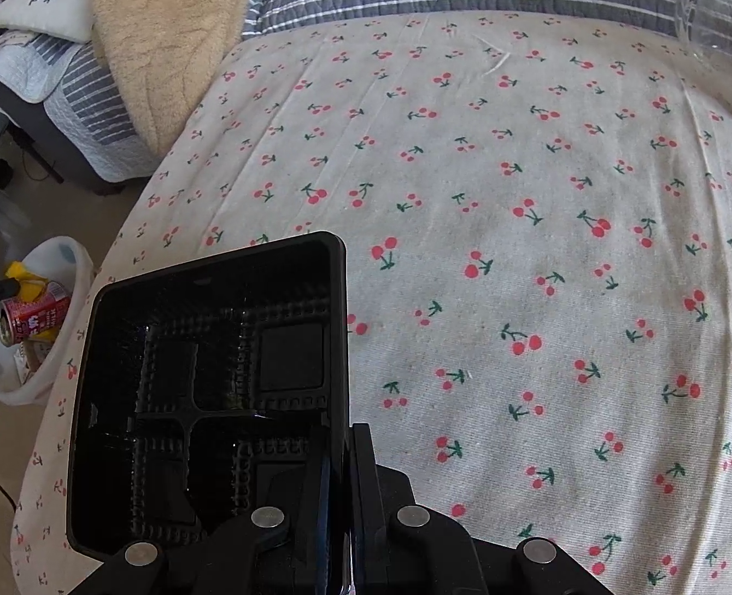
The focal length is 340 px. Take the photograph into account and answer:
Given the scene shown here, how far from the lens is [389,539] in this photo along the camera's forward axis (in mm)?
65

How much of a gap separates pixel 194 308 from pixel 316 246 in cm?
6.2

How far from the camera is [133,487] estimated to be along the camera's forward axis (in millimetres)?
122

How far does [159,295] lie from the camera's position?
142 millimetres

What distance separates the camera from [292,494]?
7.9 cm

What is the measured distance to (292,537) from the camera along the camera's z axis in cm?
6.4

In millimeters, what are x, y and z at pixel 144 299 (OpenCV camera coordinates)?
(-98, -1, 143)

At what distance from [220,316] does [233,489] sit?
0.071 meters

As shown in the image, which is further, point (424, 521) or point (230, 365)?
point (230, 365)

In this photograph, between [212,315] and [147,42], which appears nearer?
[212,315]

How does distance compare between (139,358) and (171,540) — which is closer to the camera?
(171,540)

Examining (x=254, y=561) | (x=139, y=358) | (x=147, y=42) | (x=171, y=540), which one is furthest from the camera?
(x=147, y=42)

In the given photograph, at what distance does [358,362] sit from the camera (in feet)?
0.554

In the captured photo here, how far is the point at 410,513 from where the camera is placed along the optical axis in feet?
0.226

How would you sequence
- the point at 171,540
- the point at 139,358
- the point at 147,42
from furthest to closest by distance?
the point at 147,42 → the point at 139,358 → the point at 171,540

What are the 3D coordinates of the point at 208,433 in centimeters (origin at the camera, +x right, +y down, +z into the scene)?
(-5.8, 5.0, 12.1)

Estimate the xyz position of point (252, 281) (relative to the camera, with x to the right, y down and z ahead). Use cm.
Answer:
(-4.4, -0.6, 14.0)

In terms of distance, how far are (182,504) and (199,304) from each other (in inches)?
3.30

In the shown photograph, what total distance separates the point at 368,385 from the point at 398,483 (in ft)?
0.264

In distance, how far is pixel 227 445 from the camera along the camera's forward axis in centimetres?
12.4

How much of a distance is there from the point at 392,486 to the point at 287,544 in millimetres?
30

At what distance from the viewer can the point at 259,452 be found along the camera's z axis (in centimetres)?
12.4

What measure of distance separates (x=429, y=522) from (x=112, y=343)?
149 millimetres
